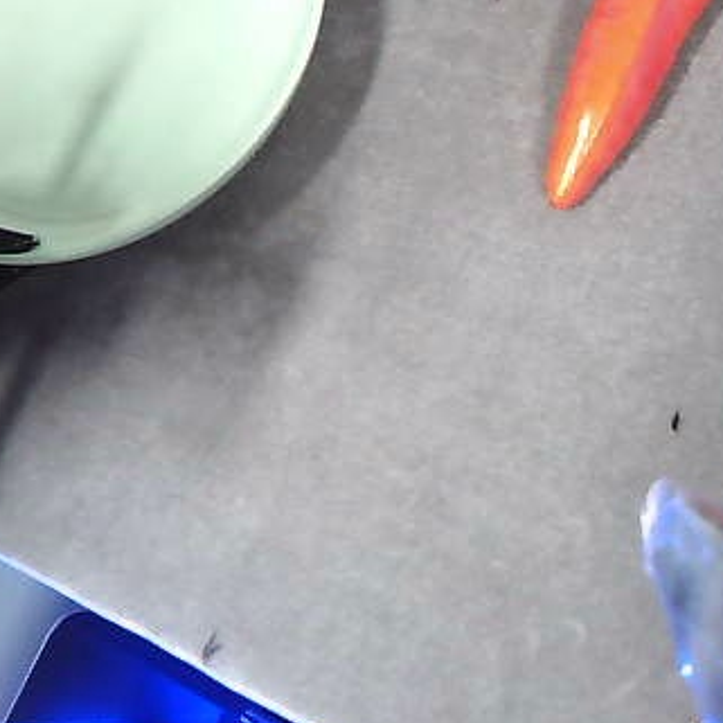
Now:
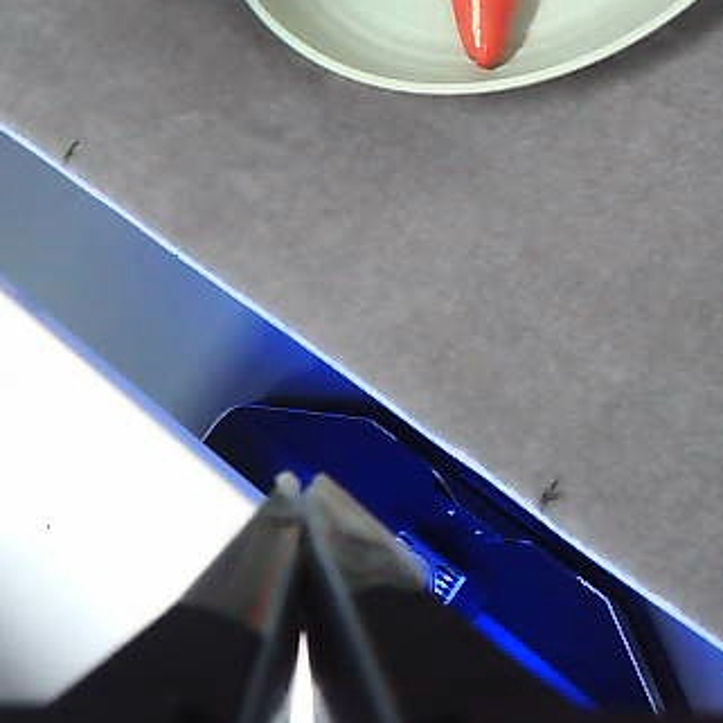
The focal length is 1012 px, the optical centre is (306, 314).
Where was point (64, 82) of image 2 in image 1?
out of view
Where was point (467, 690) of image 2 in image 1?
on the gripper
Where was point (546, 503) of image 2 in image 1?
[207, 656]
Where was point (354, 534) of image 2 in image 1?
on the gripper
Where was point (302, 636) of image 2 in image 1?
on the gripper
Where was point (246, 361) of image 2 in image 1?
hidden
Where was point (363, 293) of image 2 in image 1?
[30, 490]
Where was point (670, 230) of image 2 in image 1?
[277, 386]
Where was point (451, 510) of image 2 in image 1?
hidden
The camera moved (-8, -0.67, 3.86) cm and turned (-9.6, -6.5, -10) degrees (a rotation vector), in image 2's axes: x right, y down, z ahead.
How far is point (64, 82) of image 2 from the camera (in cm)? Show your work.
In image 1: out of view, so can't triangulate
Estimated depth: about 39.4 cm
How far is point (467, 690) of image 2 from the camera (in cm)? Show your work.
In image 1: it moves with the camera, so can't triangulate
Estimated depth: about 8.3 cm
